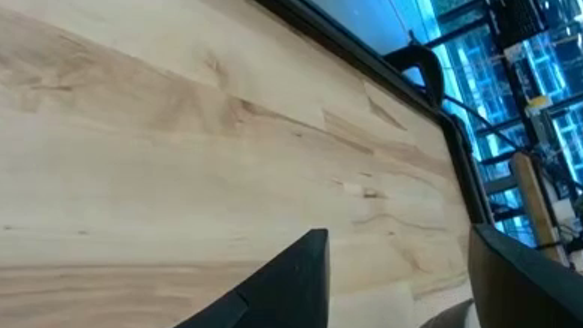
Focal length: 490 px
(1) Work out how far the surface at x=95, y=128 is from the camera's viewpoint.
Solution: 0.224 m.
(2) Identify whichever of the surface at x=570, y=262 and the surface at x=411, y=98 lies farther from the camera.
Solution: The surface at x=570, y=262.
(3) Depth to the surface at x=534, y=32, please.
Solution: 3.546 m.
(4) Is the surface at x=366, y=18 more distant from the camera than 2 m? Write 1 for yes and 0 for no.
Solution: 1
